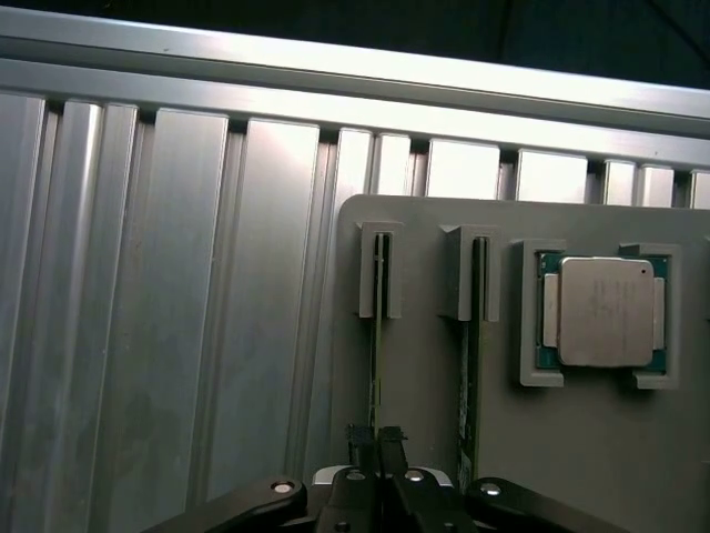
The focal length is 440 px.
**Question:** Estimate the distance that separates the matt grey plastic holder at (427, 389) and the square silver-lidded processor at (605, 311).
**Answer:** Around 7.4 cm

**Question:** Estimate the distance that separates the ram at (377, 323) and the surface at (222, 106).
**Answer:** Around 11.7 cm

**Question:** Estimate the distance that separates the surface at (368, 438) and the surface at (135, 119).
**Answer:** Around 16.4 cm

**Question:** Estimate the distance that separates the surface at (369, 37) and the surface at (416, 23).
**Answer:** Around 12.1 cm

